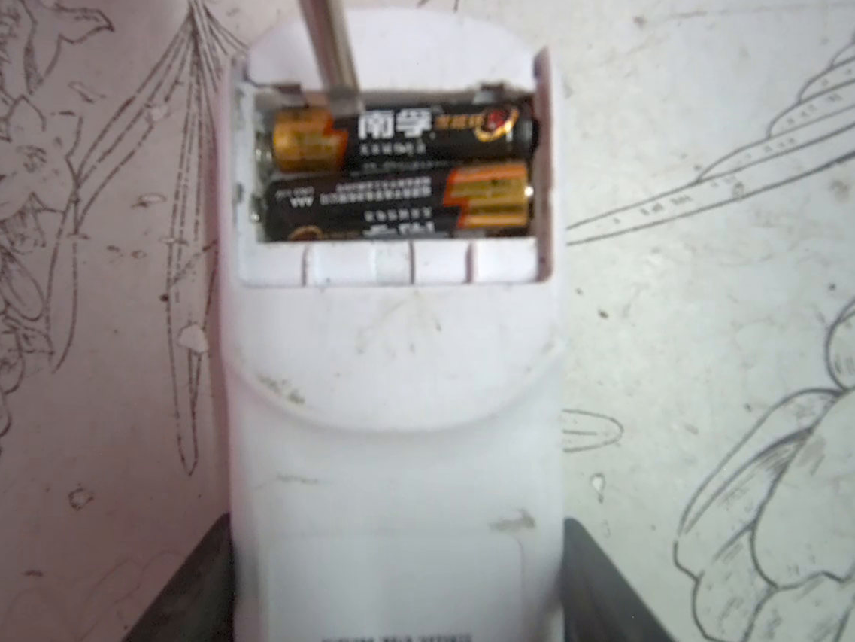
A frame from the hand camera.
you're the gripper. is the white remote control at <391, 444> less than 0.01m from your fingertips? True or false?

false

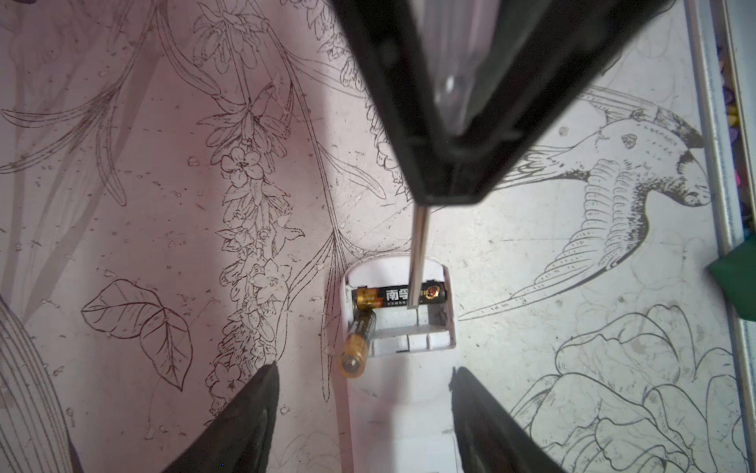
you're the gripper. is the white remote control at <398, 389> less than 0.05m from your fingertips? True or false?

true

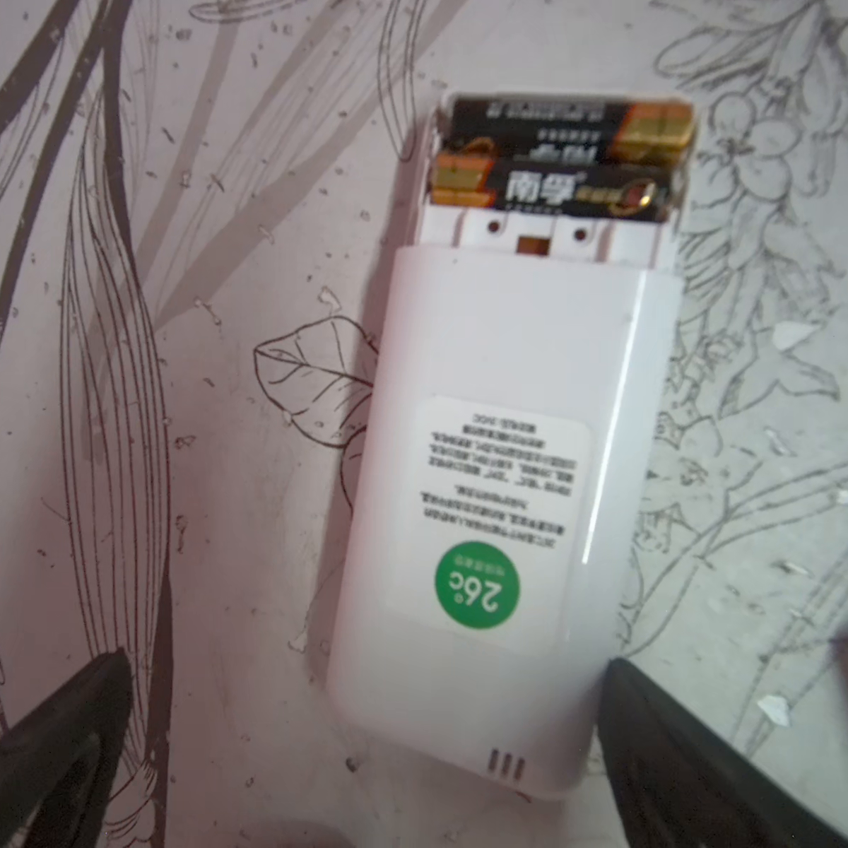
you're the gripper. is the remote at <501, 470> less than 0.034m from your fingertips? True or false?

false

